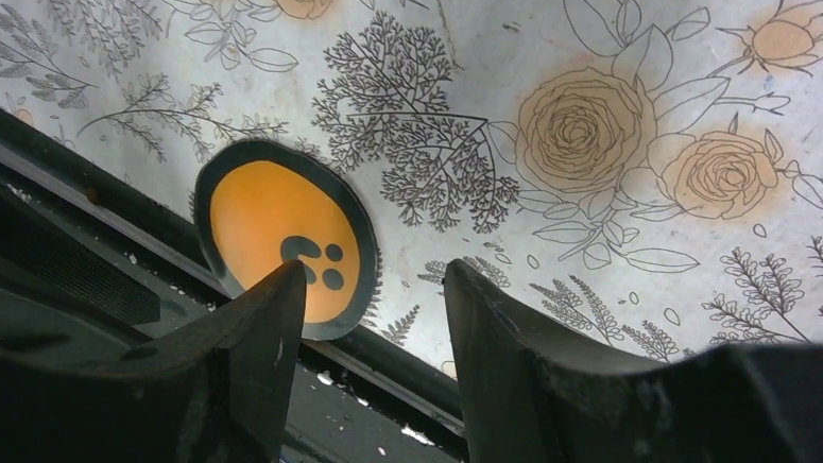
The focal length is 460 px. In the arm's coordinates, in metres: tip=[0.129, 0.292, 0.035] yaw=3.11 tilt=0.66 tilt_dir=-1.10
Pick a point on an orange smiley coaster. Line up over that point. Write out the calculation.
Orange smiley coaster: at (280, 212)
Spot straight below the gripper: (402, 239)
Offset right in the image ≈ -0.052 m
Offset up in the image ≈ 0.006 m
Image right, in the arm's axes = (cos(yaw), sin(yaw)) = (cos(3.11), sin(3.11)) = (-1.000, 0.032)
Image up, in the arm's axes = (-sin(yaw), cos(yaw)) = (-0.032, -1.000)
Move = offset right × image right + offset up × image up = -0.052 × (-1.000, 0.032) + 0.006 × (-0.032, -1.000) = (0.052, -0.008) m
New position = tip + move = (0.129, 0.292) + (0.052, -0.008) = (0.181, 0.284) m
Length of the move = √(0.052² + (-0.008)²) = 0.053 m
Lined up to begin with (within 0.02 m)? 0.053 ≥ 0.02, so no
